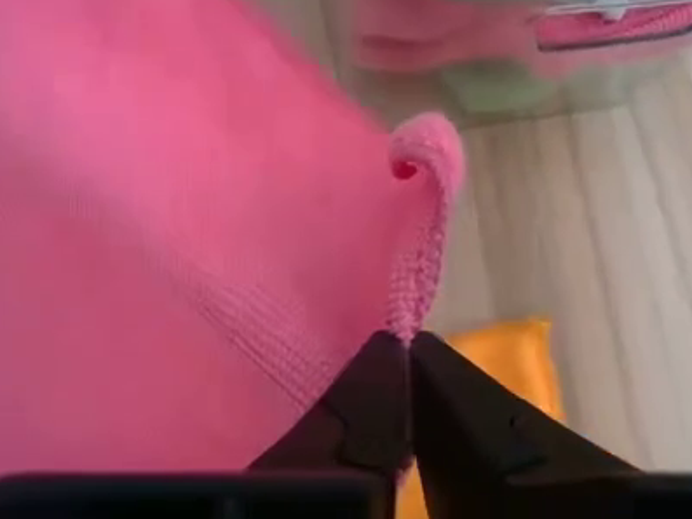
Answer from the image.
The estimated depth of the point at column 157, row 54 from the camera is 221 millimeters.
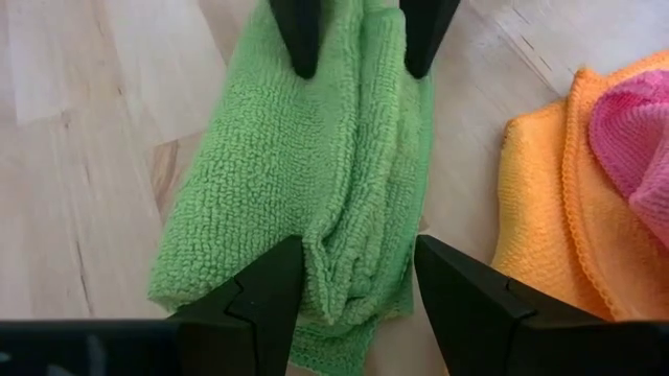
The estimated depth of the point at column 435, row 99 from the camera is 156 millimeters.
